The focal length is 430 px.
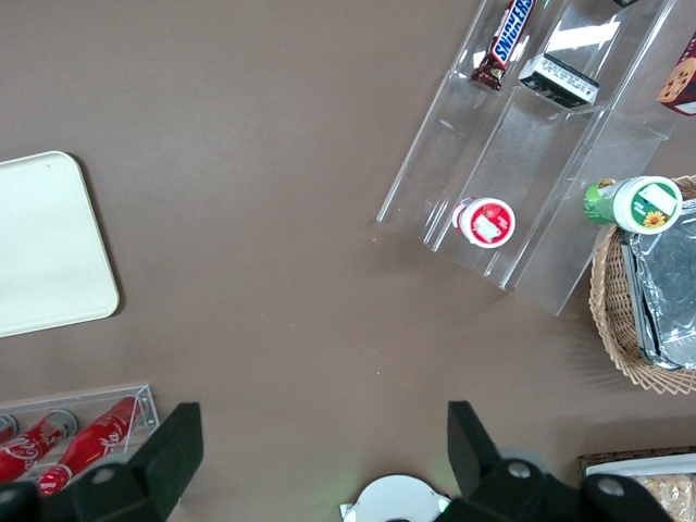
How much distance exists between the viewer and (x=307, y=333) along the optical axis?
65.5cm

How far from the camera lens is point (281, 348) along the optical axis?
0.66 metres

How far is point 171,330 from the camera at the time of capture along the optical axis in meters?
0.65

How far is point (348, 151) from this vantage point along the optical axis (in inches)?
23.72

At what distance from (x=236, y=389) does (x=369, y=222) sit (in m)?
0.33

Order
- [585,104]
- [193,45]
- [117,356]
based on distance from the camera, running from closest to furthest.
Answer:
1. [585,104]
2. [193,45]
3. [117,356]

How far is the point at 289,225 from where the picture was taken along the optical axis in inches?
24.49

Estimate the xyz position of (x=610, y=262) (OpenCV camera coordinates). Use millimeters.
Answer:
(335, 6, 568)

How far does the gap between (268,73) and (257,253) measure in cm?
24.8

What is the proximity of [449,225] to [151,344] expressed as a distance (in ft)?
1.56

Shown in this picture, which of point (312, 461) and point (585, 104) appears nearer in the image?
point (585, 104)

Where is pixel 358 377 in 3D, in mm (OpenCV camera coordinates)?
(6, 186, 669)

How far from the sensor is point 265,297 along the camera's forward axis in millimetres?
643

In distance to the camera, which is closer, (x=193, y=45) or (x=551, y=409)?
(x=193, y=45)

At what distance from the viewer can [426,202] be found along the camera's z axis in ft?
2.02

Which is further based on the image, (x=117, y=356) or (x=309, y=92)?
(x=117, y=356)

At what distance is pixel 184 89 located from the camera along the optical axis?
58.6 cm

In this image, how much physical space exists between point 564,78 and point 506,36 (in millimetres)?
88

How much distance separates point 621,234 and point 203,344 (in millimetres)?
594

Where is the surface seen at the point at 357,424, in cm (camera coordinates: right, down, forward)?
(0.4, 26.5, 68.5)

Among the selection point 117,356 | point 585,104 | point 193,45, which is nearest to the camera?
point 585,104

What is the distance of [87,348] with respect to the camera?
0.66 metres

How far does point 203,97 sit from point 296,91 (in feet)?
0.41
